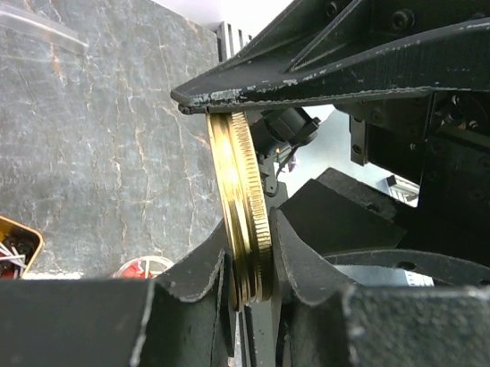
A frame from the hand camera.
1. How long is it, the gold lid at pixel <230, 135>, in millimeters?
60 millimeters or so.
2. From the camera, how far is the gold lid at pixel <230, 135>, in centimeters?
Roughly 10.5 centimeters.
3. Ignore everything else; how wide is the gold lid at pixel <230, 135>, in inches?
Around 0.5 inches, I'd say.
